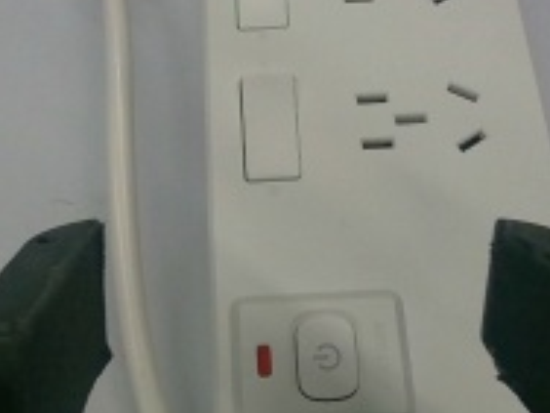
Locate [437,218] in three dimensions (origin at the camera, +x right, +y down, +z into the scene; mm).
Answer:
(38, 3, 152)

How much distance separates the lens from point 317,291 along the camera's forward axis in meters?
0.146

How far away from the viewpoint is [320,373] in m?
0.137

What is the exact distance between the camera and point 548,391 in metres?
0.083

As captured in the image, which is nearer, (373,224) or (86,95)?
(373,224)

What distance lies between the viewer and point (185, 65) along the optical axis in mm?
197

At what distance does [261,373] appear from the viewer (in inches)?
5.38

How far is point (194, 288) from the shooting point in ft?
0.562

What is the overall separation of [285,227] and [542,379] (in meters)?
0.077

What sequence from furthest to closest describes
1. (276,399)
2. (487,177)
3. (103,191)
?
(103,191) → (487,177) → (276,399)

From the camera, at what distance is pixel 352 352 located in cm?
13.9

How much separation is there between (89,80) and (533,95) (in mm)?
127

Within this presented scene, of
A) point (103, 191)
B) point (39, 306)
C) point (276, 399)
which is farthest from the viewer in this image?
point (103, 191)

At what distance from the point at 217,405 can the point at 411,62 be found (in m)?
0.098

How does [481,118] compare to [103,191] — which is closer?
[481,118]

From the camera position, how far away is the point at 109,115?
164 millimetres

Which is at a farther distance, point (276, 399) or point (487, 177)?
point (487, 177)

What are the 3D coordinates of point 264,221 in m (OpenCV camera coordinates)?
(-0.003, 0.004, 0.152)

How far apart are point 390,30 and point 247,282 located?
7.7cm

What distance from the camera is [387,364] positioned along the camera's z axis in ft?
0.455

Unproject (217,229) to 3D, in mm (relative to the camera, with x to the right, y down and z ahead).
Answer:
(-14, 6, 152)

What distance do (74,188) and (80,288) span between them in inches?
4.12
